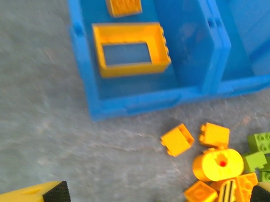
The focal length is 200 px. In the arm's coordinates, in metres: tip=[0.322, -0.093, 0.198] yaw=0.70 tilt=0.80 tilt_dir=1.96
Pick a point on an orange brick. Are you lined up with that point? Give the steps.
Orange brick: at (123, 2)
Where the gripper would land if lowered straight down: (119, 183)
Error right in the picture ≈ -0.010 m
Error up in the picture ≈ 0.262 m
Picture right, in the arm's axes = (cos(yaw), sin(yaw)) = (cos(0.70), sin(0.70)) = (0.765, 0.644)
Picture up, in the arm's axes = (-sin(yaw), cos(yaw)) = (-0.644, 0.765)
Move = error right × picture right + error up × picture up = -0.010 × (0.765, 0.644) + 0.262 × (-0.644, 0.765) = (-0.176, 0.194) m
New position = tip + move = (0.322, -0.093) + (-0.176, 0.194) = (0.146, 0.101) m
Length of the move = √((-0.176)² + 0.194²) = 0.262 m
Lined up (within 0.02 m)? 0.262 ≥ 0.02, so no
